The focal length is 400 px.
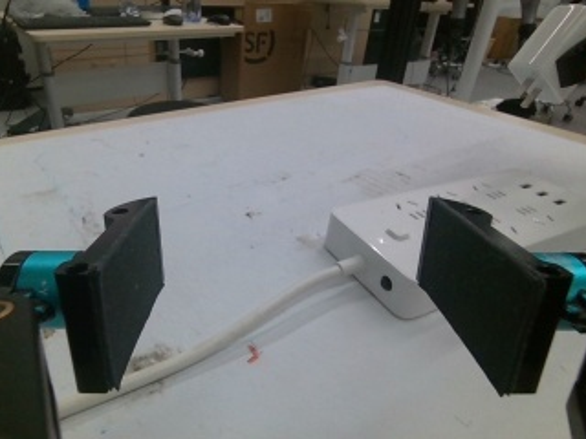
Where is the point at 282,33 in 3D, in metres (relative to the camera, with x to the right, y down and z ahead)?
(-0.075, -1.279, 2.718)

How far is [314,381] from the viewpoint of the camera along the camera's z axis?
0.20 meters

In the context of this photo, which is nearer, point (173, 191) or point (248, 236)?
point (248, 236)

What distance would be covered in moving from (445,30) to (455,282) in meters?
3.33

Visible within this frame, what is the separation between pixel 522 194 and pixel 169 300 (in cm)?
28.5

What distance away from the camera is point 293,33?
2.77m

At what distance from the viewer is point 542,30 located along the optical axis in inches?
11.65

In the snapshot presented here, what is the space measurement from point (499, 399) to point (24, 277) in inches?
8.44

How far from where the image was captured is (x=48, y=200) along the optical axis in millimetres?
306

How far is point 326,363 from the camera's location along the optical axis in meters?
0.21

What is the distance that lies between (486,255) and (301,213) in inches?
9.82

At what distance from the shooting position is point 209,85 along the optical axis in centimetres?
280.7

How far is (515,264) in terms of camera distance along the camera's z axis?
77 millimetres

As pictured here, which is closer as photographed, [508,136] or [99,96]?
[508,136]

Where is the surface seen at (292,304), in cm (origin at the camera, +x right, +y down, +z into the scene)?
(-0.1, 5.1, 24.0)

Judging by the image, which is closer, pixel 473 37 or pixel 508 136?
pixel 508 136

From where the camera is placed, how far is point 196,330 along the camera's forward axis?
0.702 ft

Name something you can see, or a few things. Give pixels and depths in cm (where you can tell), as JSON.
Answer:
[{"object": "strip", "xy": [409, 251], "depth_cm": 24.9}, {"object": "cable", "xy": [235, 333]}]
